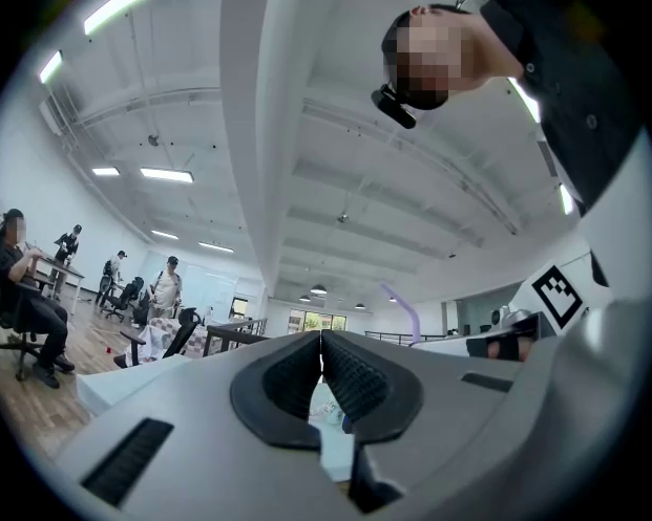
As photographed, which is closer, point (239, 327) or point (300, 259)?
point (239, 327)

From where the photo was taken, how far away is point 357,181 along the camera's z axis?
271.4 centimetres

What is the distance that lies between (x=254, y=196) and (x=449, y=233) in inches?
175.36

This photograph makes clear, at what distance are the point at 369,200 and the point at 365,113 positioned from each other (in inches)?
72.93

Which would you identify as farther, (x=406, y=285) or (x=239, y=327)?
(x=406, y=285)

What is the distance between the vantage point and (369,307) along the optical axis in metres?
6.942

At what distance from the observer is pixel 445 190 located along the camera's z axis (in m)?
2.485

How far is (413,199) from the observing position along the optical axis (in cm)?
292.6

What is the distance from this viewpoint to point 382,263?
19.404ft

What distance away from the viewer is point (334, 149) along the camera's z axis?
2136mm

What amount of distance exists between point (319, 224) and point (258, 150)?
3341mm

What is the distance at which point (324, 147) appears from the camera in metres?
2.115

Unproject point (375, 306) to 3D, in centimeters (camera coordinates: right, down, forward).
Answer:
(223.2, 209.2, 684.4)

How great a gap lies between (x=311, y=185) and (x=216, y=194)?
244.6 centimetres

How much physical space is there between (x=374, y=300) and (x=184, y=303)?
292.09 inches

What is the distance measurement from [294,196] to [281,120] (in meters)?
2.335

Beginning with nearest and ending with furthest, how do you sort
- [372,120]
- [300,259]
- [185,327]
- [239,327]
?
[185,327] → [372,120] → [239,327] → [300,259]

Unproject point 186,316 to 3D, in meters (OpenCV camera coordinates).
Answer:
(-1.244, 0.508, 1.088)

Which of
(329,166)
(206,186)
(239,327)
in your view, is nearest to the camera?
(239,327)

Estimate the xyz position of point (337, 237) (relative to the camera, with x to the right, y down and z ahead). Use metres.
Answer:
(0.353, -0.705, 4.755)

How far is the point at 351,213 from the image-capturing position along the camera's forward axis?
3.676 metres

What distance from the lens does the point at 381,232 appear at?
14.231ft

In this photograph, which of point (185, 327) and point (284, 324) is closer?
point (185, 327)
